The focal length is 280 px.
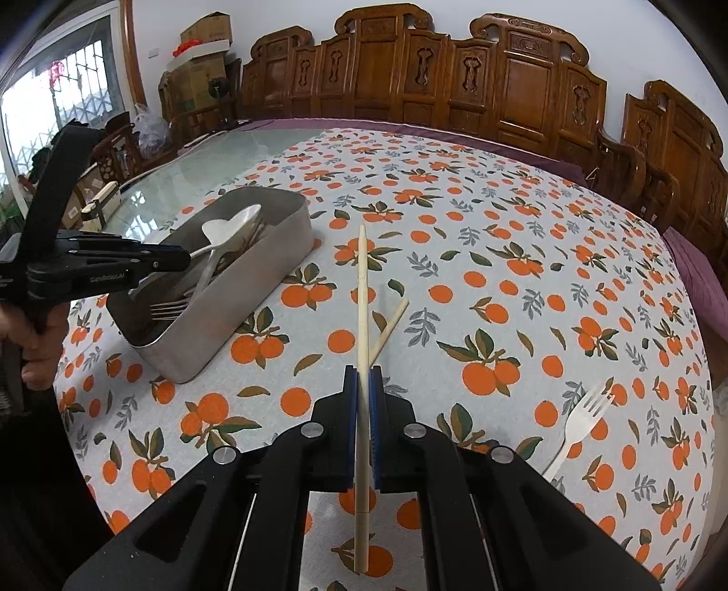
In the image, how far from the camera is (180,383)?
0.186 meters

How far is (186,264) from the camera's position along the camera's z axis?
20.8cm

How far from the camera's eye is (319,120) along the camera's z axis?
47.55 inches

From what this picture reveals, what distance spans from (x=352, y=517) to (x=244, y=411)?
0.102 m

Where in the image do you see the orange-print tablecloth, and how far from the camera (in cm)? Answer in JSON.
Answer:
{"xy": [500, 254], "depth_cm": 27.0}

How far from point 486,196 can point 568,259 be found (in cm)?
15.3

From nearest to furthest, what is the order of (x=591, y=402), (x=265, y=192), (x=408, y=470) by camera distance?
(x=408, y=470)
(x=591, y=402)
(x=265, y=192)

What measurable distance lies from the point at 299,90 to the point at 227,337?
5.434 ft

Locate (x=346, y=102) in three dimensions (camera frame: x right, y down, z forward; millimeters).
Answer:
(-79, -1049, 1158)

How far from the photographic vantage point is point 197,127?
130.4 centimetres

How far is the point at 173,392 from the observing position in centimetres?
18.2

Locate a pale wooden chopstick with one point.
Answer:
(362, 290)

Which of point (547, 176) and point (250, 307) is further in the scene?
point (547, 176)

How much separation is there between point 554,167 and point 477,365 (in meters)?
1.019

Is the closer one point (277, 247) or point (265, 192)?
point (277, 247)

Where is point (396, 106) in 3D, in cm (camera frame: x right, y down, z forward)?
(15.8, -93.9, 105.9)

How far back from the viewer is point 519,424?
15.7 cm

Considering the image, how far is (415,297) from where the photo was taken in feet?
0.773

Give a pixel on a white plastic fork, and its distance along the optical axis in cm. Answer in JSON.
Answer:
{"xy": [580, 423], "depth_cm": 14.8}

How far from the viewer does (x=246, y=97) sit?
4.664 feet
